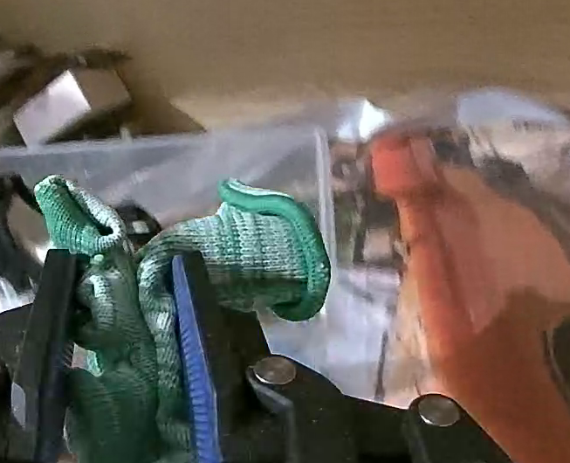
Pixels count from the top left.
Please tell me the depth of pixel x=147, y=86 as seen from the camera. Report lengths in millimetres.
about 436 mm

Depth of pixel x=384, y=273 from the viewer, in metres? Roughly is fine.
about 0.32 m

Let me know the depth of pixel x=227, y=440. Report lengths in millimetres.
about 71 mm

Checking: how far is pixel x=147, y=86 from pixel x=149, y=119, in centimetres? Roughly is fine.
about 3 cm

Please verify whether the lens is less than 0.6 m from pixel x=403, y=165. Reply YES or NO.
YES

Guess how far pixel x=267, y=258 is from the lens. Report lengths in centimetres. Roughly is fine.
about 12 cm

